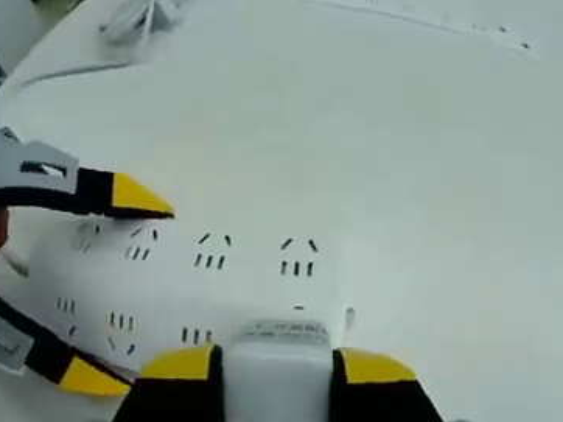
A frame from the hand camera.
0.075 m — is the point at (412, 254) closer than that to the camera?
no
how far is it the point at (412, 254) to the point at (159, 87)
25.1 cm
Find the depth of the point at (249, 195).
21.0 cm
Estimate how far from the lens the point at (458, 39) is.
26.5 cm
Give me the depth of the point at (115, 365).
15.5 cm
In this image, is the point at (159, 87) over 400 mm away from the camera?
no
